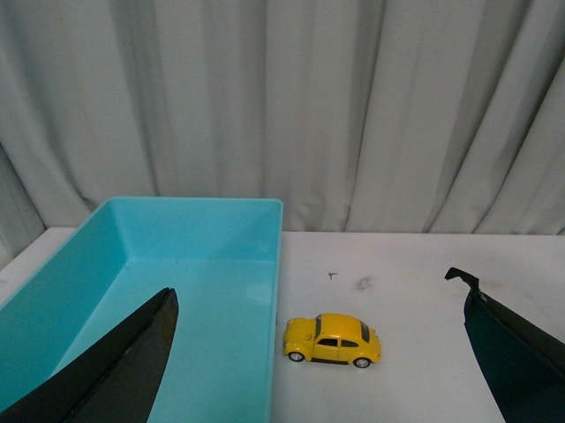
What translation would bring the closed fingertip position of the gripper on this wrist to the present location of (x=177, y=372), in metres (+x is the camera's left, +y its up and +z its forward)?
(0.117, -0.139, 0.259)

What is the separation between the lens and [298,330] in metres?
0.38

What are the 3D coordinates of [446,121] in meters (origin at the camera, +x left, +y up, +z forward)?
(-0.218, 0.127, 0.465)

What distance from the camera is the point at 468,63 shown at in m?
0.42

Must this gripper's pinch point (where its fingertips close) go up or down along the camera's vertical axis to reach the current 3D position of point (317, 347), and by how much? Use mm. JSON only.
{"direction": "down", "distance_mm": 116}

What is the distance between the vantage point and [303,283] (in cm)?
48.8

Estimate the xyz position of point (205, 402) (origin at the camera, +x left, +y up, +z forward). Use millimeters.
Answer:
(74, -178, 336)

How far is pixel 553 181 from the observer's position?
0.53m

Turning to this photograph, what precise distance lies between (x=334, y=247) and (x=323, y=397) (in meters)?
0.26

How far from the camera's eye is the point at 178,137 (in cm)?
48.3

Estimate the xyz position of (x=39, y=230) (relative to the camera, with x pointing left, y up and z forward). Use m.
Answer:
(0.405, -0.023, 0.582)

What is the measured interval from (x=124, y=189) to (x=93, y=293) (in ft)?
0.55

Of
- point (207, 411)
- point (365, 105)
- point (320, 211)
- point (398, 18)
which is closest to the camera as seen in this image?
point (207, 411)

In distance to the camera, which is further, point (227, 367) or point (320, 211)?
point (320, 211)

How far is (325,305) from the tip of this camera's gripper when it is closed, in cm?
36.7

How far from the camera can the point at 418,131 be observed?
473 mm

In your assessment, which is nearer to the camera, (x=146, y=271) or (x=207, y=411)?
(x=207, y=411)

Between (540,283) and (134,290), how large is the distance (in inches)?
22.22

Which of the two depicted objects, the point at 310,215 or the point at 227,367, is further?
the point at 310,215

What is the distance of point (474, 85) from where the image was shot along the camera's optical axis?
45.4 cm

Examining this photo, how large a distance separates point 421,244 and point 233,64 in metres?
0.40

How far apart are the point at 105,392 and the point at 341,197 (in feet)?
1.64

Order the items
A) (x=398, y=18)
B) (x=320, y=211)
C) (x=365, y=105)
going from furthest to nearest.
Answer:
1. (x=320, y=211)
2. (x=365, y=105)
3. (x=398, y=18)

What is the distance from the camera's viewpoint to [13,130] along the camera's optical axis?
0.48 meters

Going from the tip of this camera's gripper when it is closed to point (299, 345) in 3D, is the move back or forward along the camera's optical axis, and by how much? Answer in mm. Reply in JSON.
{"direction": "forward", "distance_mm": 269}

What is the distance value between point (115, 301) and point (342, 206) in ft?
1.15

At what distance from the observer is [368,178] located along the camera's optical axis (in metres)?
0.52
